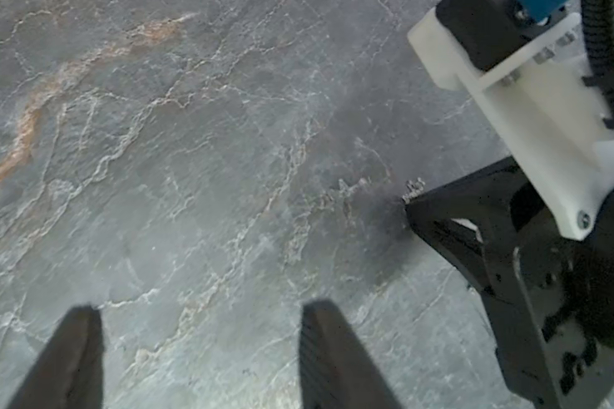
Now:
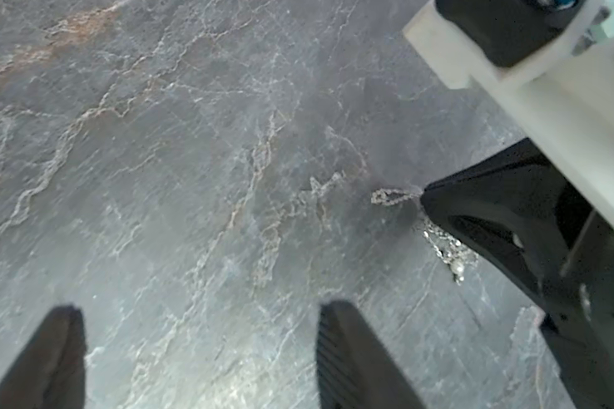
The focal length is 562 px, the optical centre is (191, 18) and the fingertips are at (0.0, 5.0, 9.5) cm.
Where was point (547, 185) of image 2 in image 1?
[510, 184]
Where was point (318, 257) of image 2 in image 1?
[342, 247]
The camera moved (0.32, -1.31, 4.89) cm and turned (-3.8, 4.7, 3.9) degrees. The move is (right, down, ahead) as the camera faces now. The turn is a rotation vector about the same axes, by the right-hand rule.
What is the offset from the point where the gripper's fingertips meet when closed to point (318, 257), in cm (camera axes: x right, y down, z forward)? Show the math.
Match in image 1: (342, 247)
Lens distortion: small
Corrected for the turn = (342, 247) rotated by (3.8, -4.7, -3.9) degrees = (304, 192)
Disparity in y = 192 - 257 = -65 px
Pixels from centre = 192 - 18 = 174 px
Depth = (focal length * move down - pixels from centre * move ahead) / disparity = (562 * (-1.31) - 174 * 4.89) / (-65) = (-736.22 - 850.86) / (-65) = -1587.08 / (-65) = 24.4 cm
Right of the camera ~ 5.5 cm
Down from the camera ~ 9.8 cm
From the fingertips = (right, down, depth) - fingertips = (5.5, 9.8, 24.4) - (0.0, 5.0, 9.5) = (5.5, 4.8, 14.9) cm
Would closing now pinch that exact spot? no
